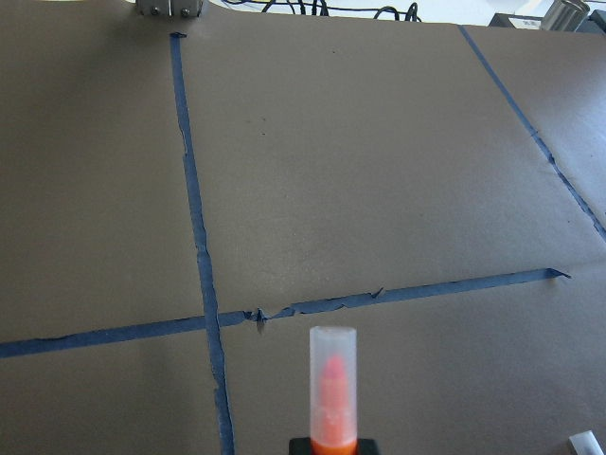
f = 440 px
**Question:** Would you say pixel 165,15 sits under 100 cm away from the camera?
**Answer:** Yes

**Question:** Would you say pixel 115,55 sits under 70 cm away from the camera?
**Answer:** Yes

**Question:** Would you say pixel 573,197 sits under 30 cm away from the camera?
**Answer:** No

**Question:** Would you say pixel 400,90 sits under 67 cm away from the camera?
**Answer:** Yes

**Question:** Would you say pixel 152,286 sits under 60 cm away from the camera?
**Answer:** Yes

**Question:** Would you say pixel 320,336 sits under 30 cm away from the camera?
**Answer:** Yes

